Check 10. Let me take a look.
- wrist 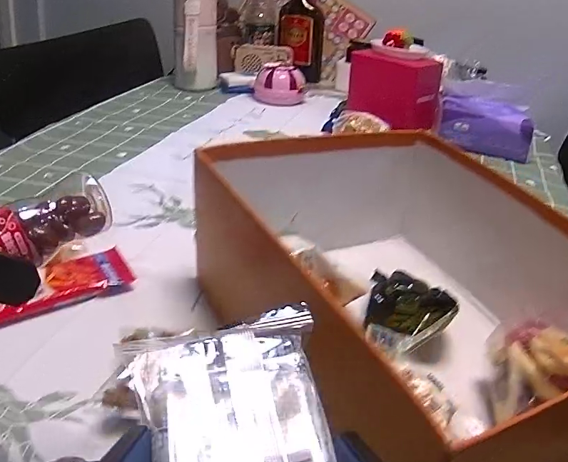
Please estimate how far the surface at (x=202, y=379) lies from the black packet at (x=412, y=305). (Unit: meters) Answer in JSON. {"answer_m": 0.272}
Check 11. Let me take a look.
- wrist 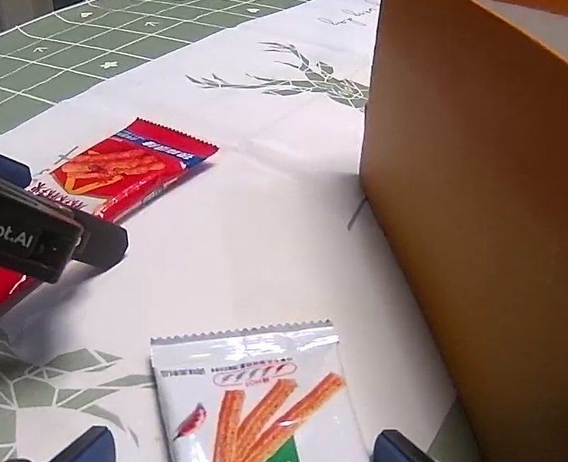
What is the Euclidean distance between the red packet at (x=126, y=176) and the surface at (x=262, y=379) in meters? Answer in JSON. {"answer_m": 0.131}
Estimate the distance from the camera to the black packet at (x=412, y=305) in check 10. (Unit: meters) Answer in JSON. {"answer_m": 0.390}
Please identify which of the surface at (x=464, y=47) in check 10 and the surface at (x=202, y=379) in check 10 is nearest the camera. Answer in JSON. {"answer": "surface at (x=202, y=379) in check 10"}
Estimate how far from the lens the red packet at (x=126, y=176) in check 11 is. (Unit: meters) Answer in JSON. {"answer_m": 0.250}
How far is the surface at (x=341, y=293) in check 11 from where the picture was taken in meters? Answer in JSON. {"answer_m": 0.211}
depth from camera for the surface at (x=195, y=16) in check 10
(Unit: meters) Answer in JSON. {"answer_m": 0.921}
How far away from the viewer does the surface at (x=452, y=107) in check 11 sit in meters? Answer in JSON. {"answer_m": 0.170}
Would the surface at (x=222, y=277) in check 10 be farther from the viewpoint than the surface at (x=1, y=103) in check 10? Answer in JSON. {"answer": false}
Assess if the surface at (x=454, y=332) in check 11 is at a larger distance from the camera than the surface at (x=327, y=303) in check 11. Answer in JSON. {"answer": false}
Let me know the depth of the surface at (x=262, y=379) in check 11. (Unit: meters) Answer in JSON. {"answer_m": 0.165}
